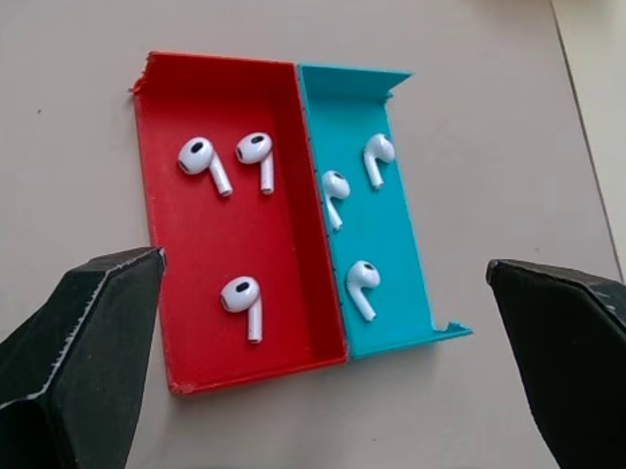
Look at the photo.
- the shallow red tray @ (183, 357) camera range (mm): 221
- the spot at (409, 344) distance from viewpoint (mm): 249
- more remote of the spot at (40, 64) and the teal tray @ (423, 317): teal tray @ (423, 317)
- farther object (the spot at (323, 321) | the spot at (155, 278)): spot at (323, 321)
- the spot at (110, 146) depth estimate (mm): 235
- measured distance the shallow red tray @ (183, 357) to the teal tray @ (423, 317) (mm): 126
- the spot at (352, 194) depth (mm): 279
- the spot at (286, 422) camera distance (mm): 234
